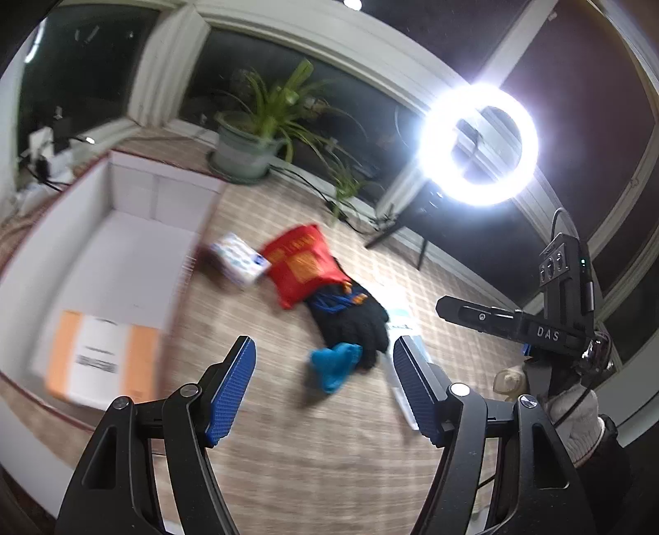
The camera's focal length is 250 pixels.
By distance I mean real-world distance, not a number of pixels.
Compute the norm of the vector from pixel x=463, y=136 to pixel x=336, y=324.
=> Roughly 52.2 cm.
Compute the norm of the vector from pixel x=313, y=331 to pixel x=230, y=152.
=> Roughly 36.8 cm.
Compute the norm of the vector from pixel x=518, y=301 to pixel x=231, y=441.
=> Roughly 122.6 cm.
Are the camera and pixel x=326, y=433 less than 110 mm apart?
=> no
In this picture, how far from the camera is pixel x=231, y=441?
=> Roughly 19.4 cm from the viewpoint.
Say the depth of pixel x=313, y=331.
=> It's roughly 33.9 cm from the lens.
